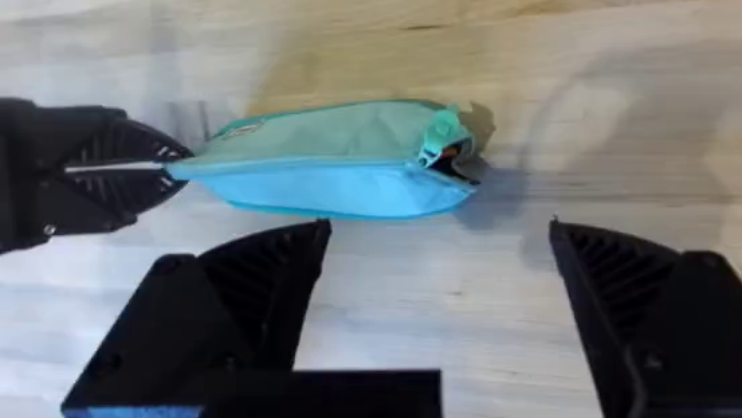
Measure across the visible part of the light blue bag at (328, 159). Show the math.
Physical span ≈ 20.2 cm
Opposite edges: (184, 159), (466, 159)
Span in the image = 466 - 184 = 282 px
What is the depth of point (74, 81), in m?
0.484
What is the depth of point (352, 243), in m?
0.418
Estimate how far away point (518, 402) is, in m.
0.394
